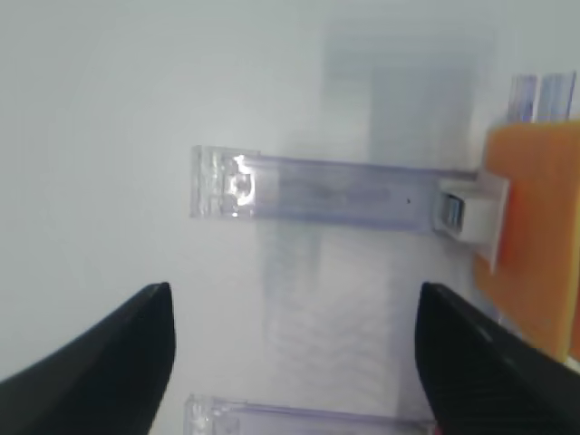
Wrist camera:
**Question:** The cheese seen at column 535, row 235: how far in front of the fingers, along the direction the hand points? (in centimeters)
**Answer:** 5.0 cm.

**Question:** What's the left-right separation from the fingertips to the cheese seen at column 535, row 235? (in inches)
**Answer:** Right by 3.6 in.

